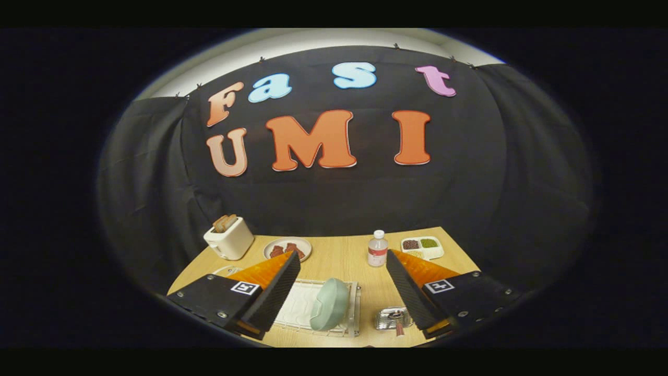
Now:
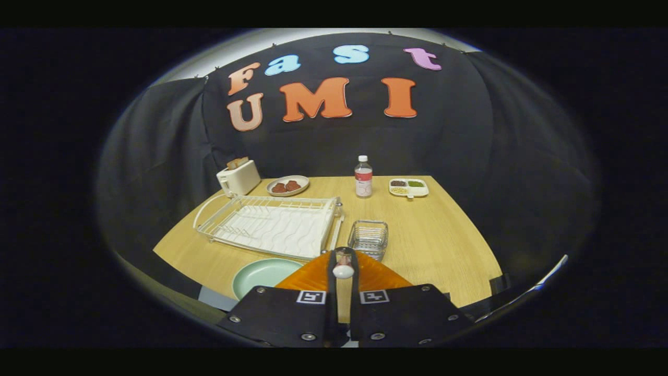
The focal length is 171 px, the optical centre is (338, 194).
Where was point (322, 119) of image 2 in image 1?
[320, 170]
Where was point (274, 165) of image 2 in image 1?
[267, 219]
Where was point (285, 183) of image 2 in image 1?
[283, 246]
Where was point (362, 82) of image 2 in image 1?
[368, 117]
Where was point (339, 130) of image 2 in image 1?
[341, 183]
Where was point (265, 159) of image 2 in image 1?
[256, 212]
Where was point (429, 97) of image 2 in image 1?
[443, 134]
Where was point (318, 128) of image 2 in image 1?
[315, 180]
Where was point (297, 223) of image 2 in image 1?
[308, 309]
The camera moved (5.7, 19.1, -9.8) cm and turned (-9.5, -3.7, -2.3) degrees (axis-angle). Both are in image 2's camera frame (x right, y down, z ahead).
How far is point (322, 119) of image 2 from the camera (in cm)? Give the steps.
In image 1: (320, 170)
Lens distortion: too large to triangulate
Depth by eye ≈ 77.5 cm
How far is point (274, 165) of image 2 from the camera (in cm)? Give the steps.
In image 1: (267, 219)
Lens distortion: too large to triangulate
Depth by eye ≈ 96.4 cm
